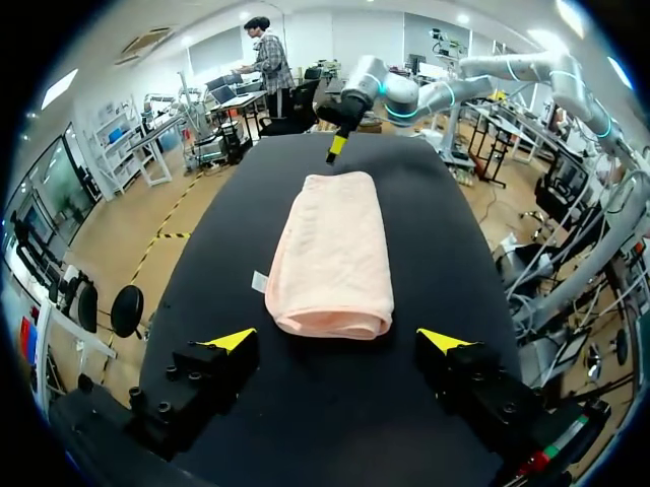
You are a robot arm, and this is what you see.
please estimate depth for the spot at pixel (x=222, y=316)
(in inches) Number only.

12.4

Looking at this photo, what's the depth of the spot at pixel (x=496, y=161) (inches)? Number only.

81.4

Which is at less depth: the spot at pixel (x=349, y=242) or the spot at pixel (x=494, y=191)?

spot at pixel (x=349, y=242)

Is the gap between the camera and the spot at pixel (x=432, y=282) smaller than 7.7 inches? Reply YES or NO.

NO

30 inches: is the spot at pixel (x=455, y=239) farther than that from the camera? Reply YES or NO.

NO

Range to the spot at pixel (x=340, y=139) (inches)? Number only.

18.3

